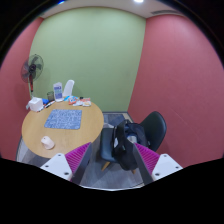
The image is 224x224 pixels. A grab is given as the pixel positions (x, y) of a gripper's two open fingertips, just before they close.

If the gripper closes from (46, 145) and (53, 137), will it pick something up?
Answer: No

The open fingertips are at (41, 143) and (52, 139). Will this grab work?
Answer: Yes

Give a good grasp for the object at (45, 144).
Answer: [[43, 147], [51, 139]]

